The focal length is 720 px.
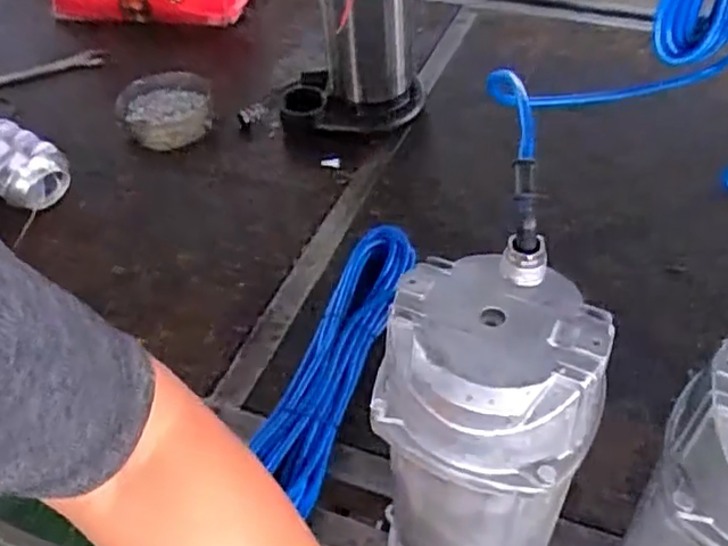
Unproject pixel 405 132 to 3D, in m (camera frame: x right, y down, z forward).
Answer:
(0.062, -0.210, 1.070)

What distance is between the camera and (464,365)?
375mm

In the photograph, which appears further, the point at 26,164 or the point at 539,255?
the point at 26,164

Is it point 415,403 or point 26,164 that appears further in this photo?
point 26,164

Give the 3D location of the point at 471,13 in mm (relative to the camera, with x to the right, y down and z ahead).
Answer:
(195, -470, 1296)

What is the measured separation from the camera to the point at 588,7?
123.7 cm

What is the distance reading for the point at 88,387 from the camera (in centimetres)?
32.9

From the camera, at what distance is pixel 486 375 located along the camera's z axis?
37.2 cm

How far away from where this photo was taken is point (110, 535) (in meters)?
0.391

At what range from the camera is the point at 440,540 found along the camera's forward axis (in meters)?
0.485

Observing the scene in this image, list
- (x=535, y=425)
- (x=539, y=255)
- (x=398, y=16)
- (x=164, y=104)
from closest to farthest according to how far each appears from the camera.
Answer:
(x=535, y=425)
(x=539, y=255)
(x=398, y=16)
(x=164, y=104)

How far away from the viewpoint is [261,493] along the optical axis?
399 mm

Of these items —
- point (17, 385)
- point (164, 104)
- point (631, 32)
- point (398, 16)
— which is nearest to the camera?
point (17, 385)

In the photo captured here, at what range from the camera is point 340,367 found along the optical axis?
699mm

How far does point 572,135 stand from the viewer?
916mm

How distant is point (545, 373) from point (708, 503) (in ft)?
0.350

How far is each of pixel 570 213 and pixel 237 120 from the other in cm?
50.1

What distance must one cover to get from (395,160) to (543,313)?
0.703 meters

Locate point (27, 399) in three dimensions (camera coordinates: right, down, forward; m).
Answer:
(-0.138, 0.052, 0.295)

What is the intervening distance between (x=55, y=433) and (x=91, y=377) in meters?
0.029

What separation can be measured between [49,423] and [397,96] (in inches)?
30.88

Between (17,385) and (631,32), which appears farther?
(631,32)

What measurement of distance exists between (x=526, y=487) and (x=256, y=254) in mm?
585
